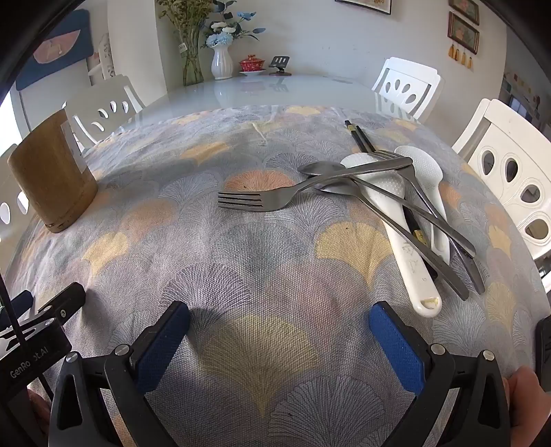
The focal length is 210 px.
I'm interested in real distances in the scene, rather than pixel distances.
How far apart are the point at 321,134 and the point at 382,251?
18.0cm

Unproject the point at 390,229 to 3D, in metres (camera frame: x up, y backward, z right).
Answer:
(0.009, -0.139, 0.083)

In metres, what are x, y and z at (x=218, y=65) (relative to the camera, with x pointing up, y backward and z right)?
(0.723, -0.614, -0.237)

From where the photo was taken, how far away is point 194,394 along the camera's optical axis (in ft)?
0.263

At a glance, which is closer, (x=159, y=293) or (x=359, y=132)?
(x=159, y=293)

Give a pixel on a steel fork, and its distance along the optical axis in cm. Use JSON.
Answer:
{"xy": [276, 199], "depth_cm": 16.2}

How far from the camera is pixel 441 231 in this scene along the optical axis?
0.125 m

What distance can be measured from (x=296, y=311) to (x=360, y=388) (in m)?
0.055

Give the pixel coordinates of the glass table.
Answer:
(276, 93)

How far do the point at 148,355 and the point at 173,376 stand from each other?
1.43 inches

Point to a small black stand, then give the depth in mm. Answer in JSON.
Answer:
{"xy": [280, 65], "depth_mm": 643}

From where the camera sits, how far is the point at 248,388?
3.33 inches

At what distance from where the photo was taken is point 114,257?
0.426ft

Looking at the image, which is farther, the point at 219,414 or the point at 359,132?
the point at 359,132

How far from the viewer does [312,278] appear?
0.121 m

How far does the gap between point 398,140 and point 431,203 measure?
16.9cm

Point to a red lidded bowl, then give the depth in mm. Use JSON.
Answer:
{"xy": [252, 64], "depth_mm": 638}

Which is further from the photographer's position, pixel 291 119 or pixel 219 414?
pixel 291 119

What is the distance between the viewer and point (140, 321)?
10.2 centimetres

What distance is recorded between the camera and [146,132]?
0.927 ft

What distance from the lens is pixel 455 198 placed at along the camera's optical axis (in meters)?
0.170
